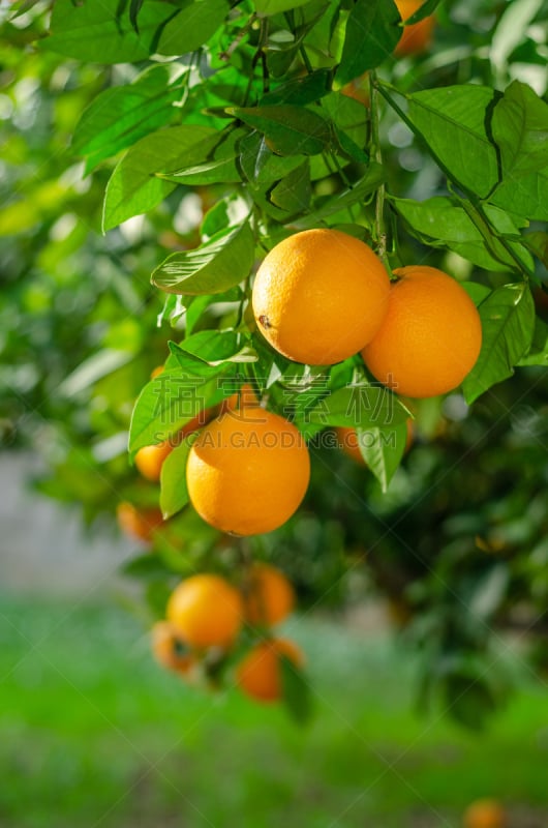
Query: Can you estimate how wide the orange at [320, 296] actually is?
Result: 0.075m
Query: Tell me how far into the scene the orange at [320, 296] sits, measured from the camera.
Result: 0.720m
